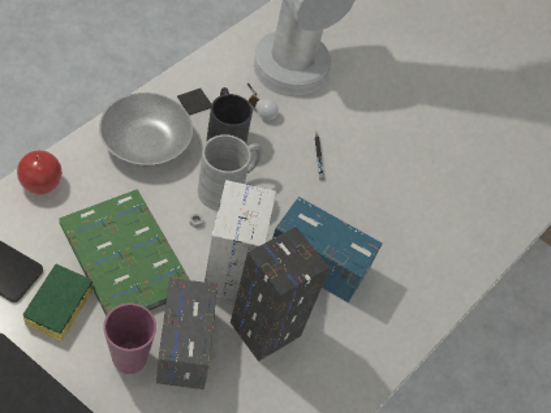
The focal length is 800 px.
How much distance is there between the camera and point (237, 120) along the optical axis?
1.326 m

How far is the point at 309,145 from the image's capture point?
135.2cm

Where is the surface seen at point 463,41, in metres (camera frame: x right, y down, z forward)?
(0.348, -0.309, 1.553)

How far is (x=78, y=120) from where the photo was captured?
2499 millimetres

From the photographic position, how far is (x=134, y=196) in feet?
3.998

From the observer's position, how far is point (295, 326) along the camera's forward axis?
3.577 feet

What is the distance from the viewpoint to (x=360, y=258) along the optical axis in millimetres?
1145

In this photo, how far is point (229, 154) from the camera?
4.072ft

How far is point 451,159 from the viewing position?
1.381 m

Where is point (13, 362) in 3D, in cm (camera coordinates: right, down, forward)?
(-35.0, 21.0, 104.1)

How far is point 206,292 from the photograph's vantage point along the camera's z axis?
1.069 meters

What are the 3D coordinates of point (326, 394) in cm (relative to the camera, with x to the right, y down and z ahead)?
(6.9, 25.7, 110.4)
